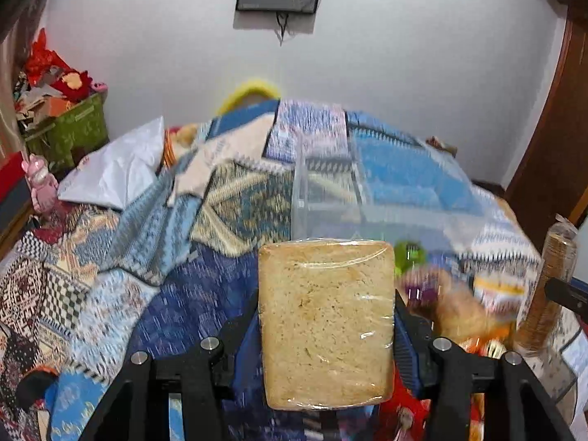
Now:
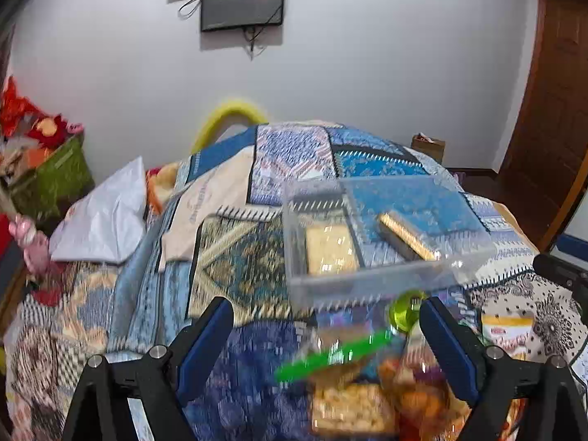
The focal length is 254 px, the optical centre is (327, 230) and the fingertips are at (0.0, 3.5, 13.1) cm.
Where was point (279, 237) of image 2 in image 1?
[288, 187]
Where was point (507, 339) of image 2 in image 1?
[498, 304]
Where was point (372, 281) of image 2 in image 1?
[371, 232]
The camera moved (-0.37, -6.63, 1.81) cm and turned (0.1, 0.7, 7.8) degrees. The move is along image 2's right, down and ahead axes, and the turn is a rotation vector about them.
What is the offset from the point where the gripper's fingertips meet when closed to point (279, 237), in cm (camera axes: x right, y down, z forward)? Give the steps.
Same point in image 1: (288, 187)
Lens distortion: small
Corrected for the turn = (288, 187) rotated by (-0.1, -0.7, -7.8) degrees = (279, 193)
Parallax in y = 193 - 237 = -44 px
Pixels from centre = 193 - 230 = -37 px
Depth = (focal length · move down - pixels from centre · move ahead) / parallax = (254 · (-6.63) - (-37) · 1.81) / (-44) = (-1684.02 - (-66.97)) / (-44) = -1617.05 / (-44) = 36.8 cm
Right of the camera = (x - centre x) · depth / focal length = (279 - 327) · 36.8 / 254 = -7.0 cm
Down from the camera = (y - centre y) · depth / focal length = (237 - 230) · 36.8 / 254 = 1.0 cm
Offset = (right, down, depth) - fingertips = (-7.0, 1.0, 36.8) - (0.0, 3.5, 13.1) = (-7.0, -2.5, 23.7) cm
Between the fingers? no
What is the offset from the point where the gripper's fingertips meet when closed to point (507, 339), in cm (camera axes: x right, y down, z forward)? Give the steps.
Same point in image 1: (498, 304)
Lens distortion: too large to triangulate
Estimated depth ≈ 20.6 cm
Right of the camera ≈ 19.8 cm
Down from the camera ≈ 11.9 cm
Offset = (right, down, depth) - fingertips = (19.8, 11.9, 20.6) - (0.0, 3.5, 13.1) = (19.8, 8.4, 7.5) cm
Between the fingers? no
